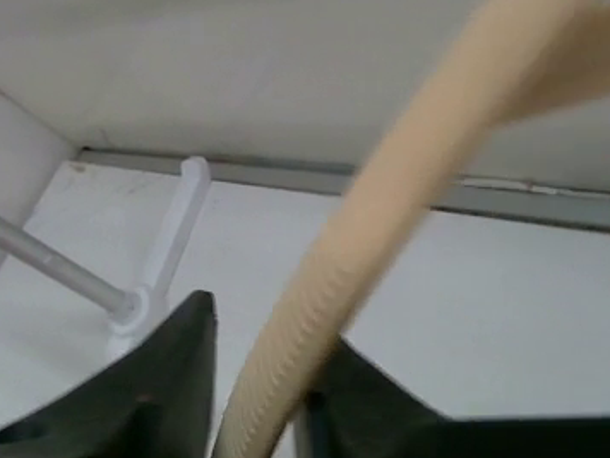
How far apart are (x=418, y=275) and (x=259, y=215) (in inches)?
7.93

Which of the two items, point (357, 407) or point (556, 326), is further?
point (556, 326)

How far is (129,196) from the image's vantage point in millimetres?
832

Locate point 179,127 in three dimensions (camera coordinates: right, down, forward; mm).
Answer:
(-140, -112, 744)

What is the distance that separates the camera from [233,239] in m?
0.697

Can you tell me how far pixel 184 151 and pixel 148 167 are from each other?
63 millimetres

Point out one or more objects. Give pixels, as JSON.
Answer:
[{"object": "thin curved light-tan wooden hanger", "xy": [496, 55]}]

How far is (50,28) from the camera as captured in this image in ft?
2.128

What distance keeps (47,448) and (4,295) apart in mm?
900

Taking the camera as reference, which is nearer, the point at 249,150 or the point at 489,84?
the point at 489,84

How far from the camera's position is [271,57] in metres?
0.530

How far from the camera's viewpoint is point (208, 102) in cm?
65.1

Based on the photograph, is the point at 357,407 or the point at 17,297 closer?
the point at 357,407

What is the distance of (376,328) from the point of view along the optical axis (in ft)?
1.831

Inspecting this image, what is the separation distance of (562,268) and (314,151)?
259 millimetres

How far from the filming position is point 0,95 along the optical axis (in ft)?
2.944

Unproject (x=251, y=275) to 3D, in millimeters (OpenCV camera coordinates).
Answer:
(-53, 45, 658)

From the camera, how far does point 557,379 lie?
46.0 centimetres
